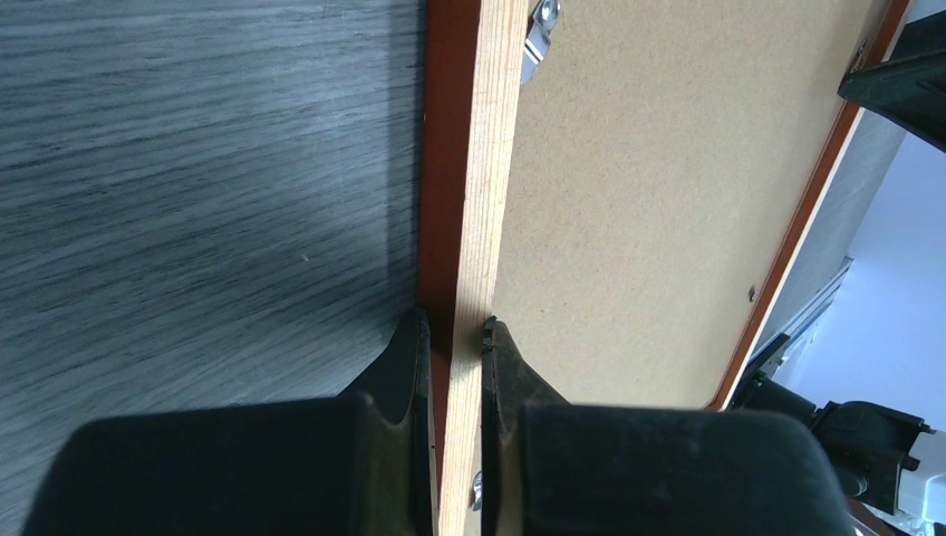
Looking at the image, is the small metal clip at (537, 55) situated on the gripper's left or right?
=> right
90 millimeters forward along the gripper axis — would that still leave it short of the small metal clip at (537, 55)? Yes or no?
=> no
